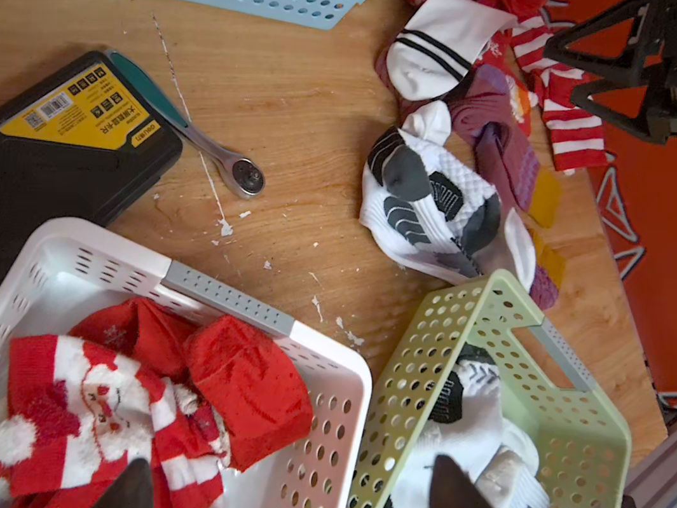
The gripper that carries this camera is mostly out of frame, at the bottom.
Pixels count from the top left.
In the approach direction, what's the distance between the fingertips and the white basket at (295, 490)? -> 116 mm.
